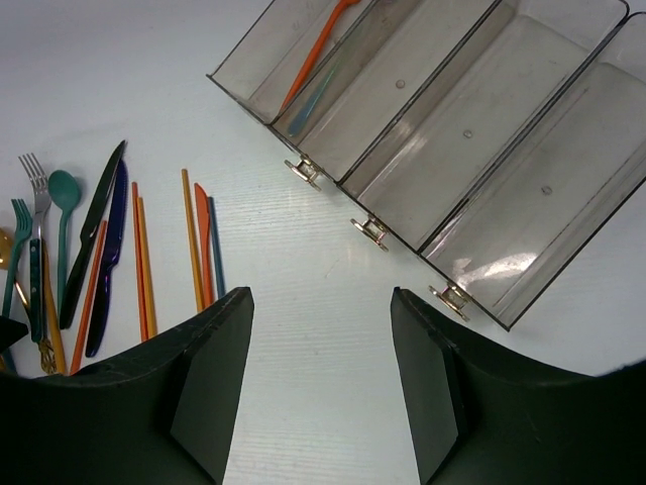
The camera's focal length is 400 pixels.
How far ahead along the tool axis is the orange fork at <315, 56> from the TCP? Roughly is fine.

31 centimeters

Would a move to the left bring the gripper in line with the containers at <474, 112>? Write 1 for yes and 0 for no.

0

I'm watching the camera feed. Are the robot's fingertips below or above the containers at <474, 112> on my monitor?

below

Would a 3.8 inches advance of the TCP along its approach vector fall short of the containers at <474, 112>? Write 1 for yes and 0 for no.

1

